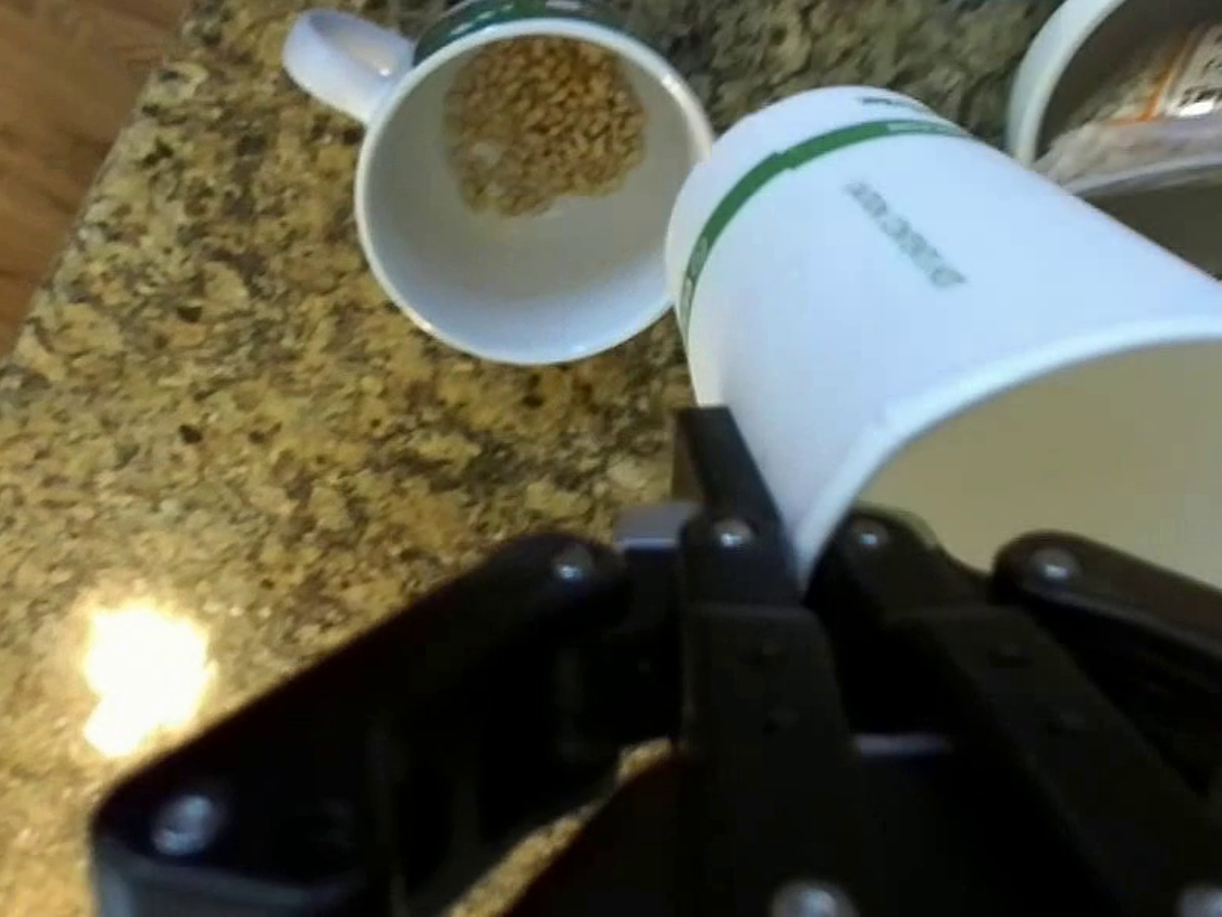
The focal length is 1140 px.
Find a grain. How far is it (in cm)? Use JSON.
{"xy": [544, 111], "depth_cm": 44.1}
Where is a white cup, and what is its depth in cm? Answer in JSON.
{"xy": [986, 370], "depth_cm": 12.4}
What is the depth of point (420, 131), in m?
0.416
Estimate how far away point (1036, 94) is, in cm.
38.8
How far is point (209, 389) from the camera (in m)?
0.522
